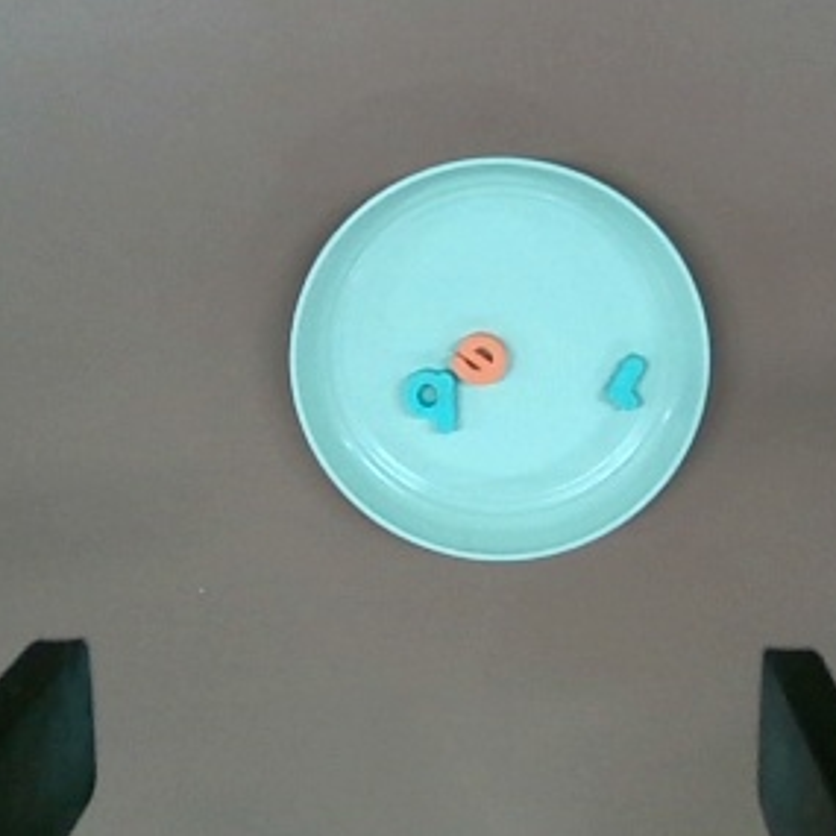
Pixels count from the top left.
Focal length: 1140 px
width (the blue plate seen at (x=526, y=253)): 19.9 centimeters
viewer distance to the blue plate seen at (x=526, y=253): 54.7 centimeters
